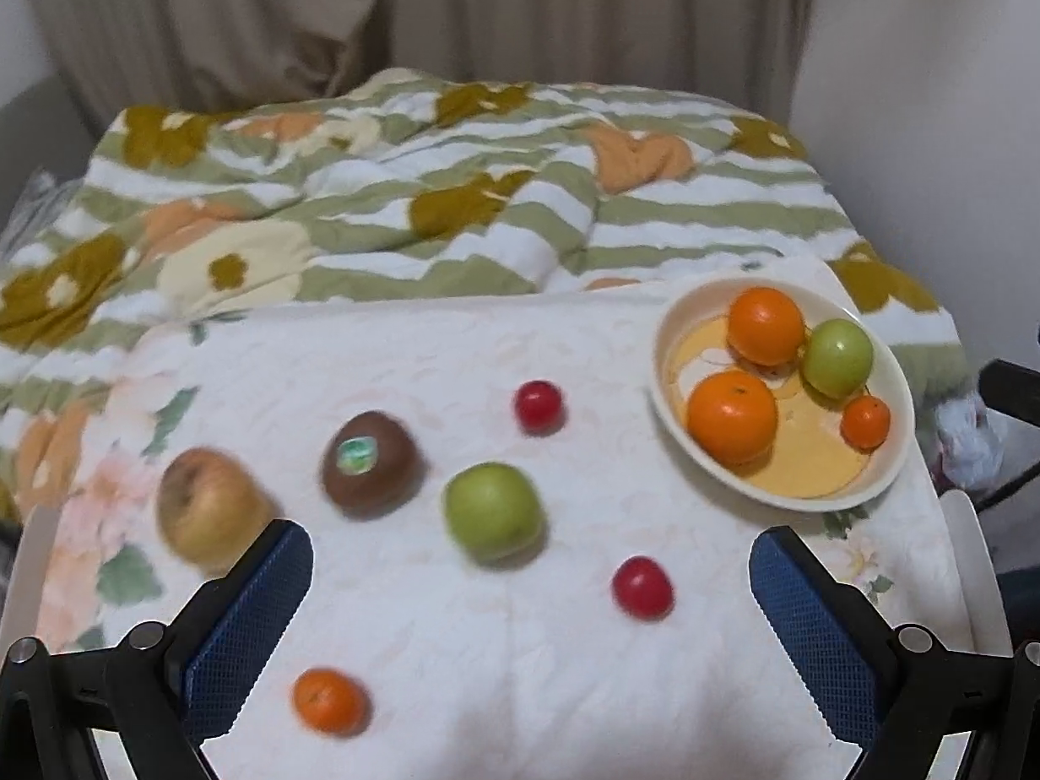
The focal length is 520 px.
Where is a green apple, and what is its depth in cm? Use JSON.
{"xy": [493, 513], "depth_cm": 24.8}
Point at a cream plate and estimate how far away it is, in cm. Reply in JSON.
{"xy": [896, 444], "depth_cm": 28.1}
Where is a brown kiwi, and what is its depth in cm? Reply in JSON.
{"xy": [371, 463], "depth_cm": 27.3}
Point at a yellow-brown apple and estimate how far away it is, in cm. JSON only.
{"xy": [210, 509], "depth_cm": 23.2}
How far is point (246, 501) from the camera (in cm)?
25.0
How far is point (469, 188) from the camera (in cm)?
78.4
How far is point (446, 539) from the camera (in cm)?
28.4
